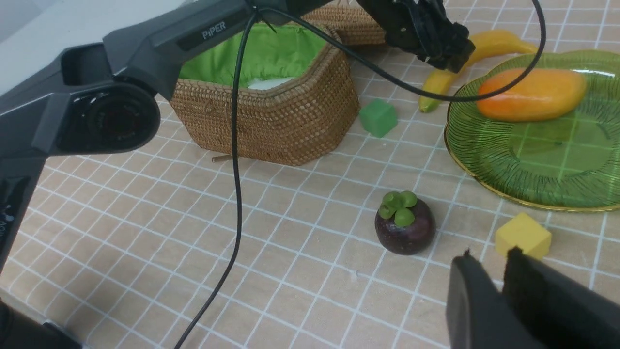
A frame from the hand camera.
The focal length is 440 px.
Input: Explaining to a person looking back at the camera: is the mango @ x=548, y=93 on their left or right relative to the mangosteen? Format: JSON
Output: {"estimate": "left"}
Input: If I stand where the camera is, which way do I move my hand to go from the mangosteen to the yellow cube @ x=521, y=233, left or right? Format: JSON
Output: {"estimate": "right"}
Input: Suppose the image is a map with north at the bottom. Is the mango north of the yellow cube @ x=521, y=233? Format: JSON
Output: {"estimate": "no"}
Input: Would a gripper nudging the yellow cube @ x=521, y=233 straight to the image's vertical midline push it right or left? Format: JSON
Output: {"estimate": "left"}
Input: Where should a robot be, right or left of the mango, to pull it away from the side edge of the picture it's nearest? Format: JSON
Output: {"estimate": "left"}
